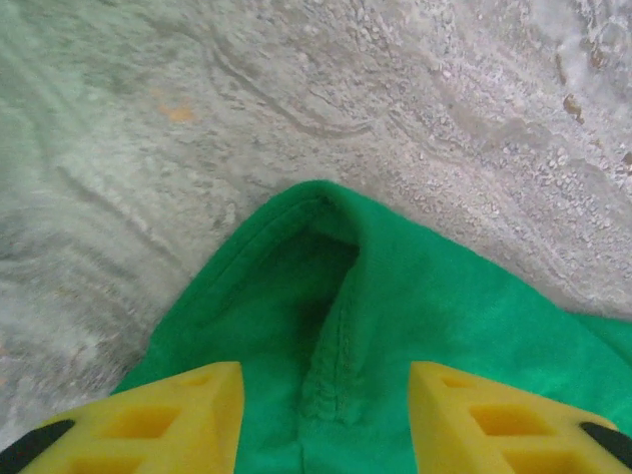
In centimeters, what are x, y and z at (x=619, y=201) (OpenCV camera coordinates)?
(11.6, -1.3, 14.7)

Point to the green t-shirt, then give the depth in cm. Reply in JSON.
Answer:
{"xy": [444, 325], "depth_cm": 12.9}

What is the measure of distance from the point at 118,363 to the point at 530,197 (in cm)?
14.1

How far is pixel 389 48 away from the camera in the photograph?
0.116 m

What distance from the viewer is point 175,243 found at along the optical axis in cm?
10.8

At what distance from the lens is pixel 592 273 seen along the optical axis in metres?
0.149

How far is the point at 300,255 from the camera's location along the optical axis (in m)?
0.117

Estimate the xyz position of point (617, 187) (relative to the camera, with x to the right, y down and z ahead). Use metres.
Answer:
(0.114, -0.019, 0.146)

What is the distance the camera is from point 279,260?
0.116m

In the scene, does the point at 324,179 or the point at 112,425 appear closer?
the point at 112,425

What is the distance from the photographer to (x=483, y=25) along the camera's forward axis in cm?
12.2

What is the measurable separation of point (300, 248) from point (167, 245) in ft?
0.122

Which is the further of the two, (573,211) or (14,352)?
(573,211)

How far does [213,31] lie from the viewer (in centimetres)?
10.3

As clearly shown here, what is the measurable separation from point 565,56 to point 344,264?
4.11 inches

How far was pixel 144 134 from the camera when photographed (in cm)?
10.2

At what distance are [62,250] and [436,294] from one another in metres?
0.108

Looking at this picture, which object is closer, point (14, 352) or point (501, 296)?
point (14, 352)
